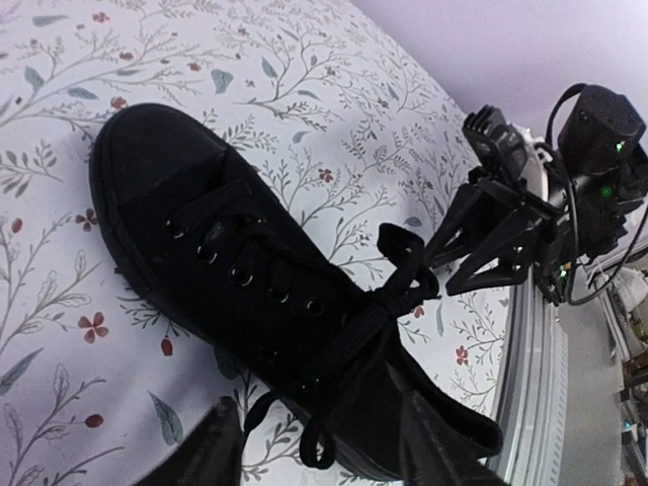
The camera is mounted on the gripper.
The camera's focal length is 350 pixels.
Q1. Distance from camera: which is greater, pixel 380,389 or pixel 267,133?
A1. pixel 267,133

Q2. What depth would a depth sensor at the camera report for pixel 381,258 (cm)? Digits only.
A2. 25.5

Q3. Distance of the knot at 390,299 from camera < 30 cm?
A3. Yes

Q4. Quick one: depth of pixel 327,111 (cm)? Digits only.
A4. 30.7

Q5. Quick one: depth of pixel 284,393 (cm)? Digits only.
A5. 13.9

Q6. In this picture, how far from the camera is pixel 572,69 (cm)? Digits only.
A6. 46.9

